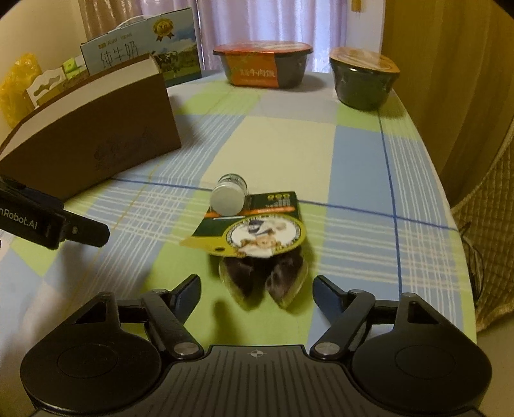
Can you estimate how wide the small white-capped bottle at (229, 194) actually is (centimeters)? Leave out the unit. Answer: 3.2
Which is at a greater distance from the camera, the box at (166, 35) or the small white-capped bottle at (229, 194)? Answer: box
